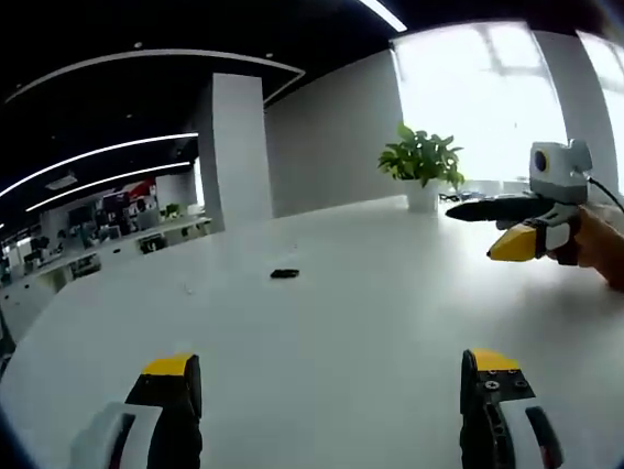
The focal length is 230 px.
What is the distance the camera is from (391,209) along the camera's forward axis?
39.30 inches

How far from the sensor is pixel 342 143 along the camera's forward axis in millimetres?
2594

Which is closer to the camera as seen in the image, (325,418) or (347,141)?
(325,418)

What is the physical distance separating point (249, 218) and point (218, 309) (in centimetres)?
229.3

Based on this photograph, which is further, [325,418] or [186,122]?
[186,122]

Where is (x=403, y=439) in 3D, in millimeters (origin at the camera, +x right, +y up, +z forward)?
(47, -108, 80)

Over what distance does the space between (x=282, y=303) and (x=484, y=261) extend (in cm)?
31.0

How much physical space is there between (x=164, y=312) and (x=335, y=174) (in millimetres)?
2681

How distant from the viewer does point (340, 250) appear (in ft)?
1.484

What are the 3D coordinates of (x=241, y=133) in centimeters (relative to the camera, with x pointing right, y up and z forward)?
(-76.6, 108.8, 227.8)

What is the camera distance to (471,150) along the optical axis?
5.733 feet

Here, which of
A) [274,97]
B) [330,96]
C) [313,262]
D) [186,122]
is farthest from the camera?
[186,122]

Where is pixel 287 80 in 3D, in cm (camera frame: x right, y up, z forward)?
(-34.5, 201.8, 258.0)

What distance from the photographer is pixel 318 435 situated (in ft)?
0.310

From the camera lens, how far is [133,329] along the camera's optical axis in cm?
21.4

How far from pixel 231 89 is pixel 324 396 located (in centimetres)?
275.8

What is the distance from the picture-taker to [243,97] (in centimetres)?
220.7

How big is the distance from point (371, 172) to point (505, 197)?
236.2 centimetres

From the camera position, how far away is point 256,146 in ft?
7.940

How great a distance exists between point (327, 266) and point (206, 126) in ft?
8.183

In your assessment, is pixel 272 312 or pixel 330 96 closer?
pixel 272 312

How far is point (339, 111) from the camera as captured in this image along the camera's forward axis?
2.518 meters

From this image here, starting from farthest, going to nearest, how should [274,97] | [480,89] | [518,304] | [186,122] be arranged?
[186,122], [274,97], [480,89], [518,304]
